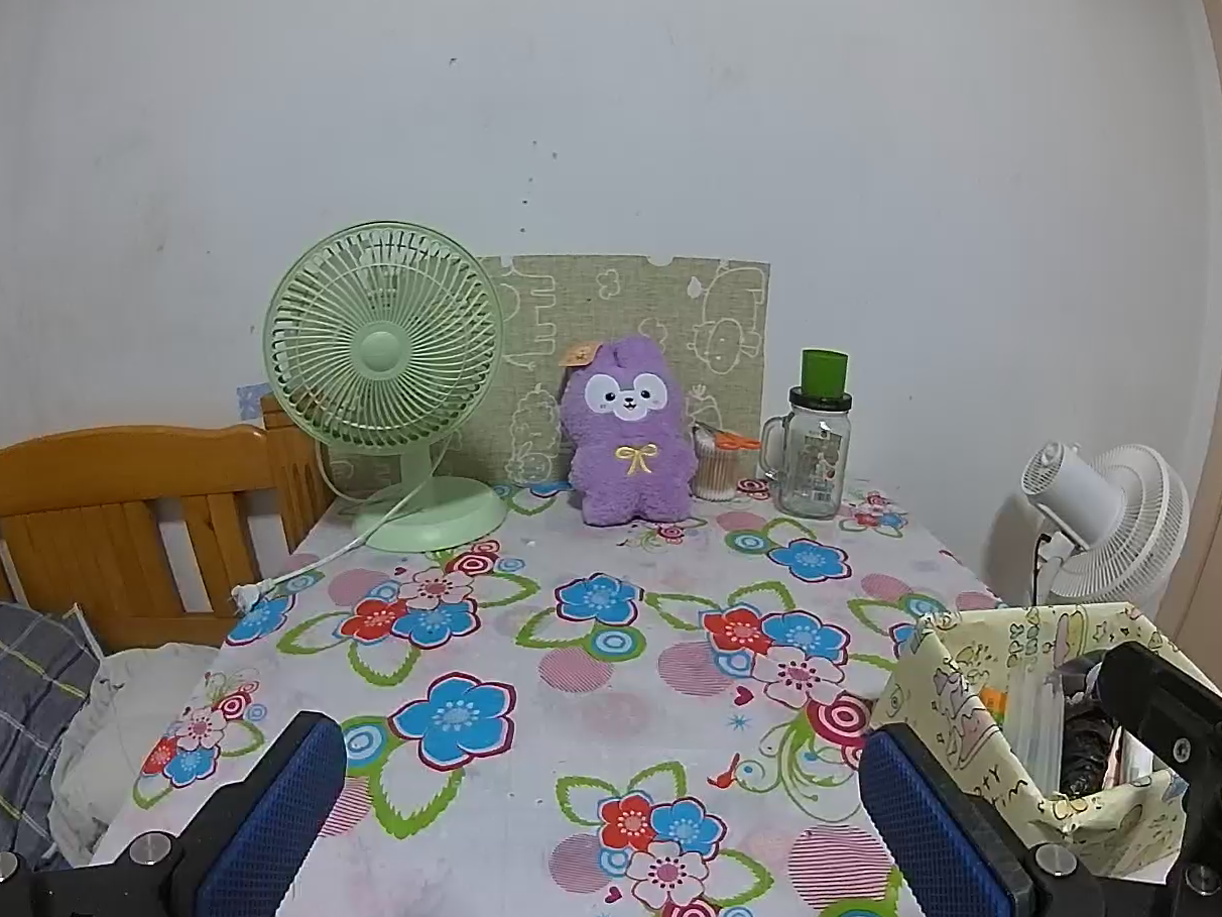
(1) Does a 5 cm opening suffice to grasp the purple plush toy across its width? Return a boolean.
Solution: False
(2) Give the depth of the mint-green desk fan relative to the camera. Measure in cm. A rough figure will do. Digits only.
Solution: 48
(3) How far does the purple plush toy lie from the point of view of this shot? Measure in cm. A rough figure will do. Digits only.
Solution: 66
